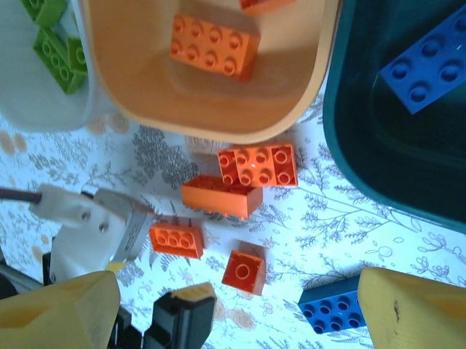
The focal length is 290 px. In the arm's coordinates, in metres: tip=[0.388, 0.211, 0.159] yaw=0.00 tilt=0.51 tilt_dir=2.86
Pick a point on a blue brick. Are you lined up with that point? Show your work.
Blue brick: at (429, 62)
Spot straight below the gripper: (326, 169)
Error right in the picture ≈ 0.053 m
Error up in the picture ≈ 0.073 m
Picture right, in the arm's axes = (cos(yaw), sin(yaw)) = (cos(0.00), sin(0.00)) = (1.000, 0.000)
Picture up, in the arm's axes = (-sin(yaw), cos(yaw)) = (0.000, 1.000)
Move = error right × picture right + error up × picture up = 0.053 × (1.000, 0.000) + 0.073 × (0.000, 1.000) = (0.053, 0.073) m
Target = tip + move = (0.388, 0.211) + (0.053, 0.073) = (0.441, 0.284) m
Distance to move = √(0.053² + 0.073²) = 0.090 m
Lined up (within 0.02 m)? 0.090 ≥ 0.02, so no
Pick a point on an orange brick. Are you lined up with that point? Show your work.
Orange brick: at (215, 45)
Spot straight below the gripper: (326, 169)
Error right in the picture ≈ -0.076 m
Error up in the picture ≈ 0.090 m
Picture right, in the arm's axes = (cos(yaw), sin(yaw)) = (cos(0.00), sin(0.00)) = (1.000, 0.000)
Picture up, in the arm's axes = (-sin(yaw), cos(yaw)) = (0.000, 1.000)
Move = error right × picture right + error up × picture up = -0.076 × (1.000, 0.000) + 0.090 × (0.000, 1.000) = (-0.076, 0.090) m
Target = tip + move = (0.388, 0.211) + (-0.076, 0.090) = (0.312, 0.301) m
Distance to move = √((-0.076)² + 0.090²) = 0.118 m
Lined up (within 0.02 m)? 0.118 ≥ 0.02, so no
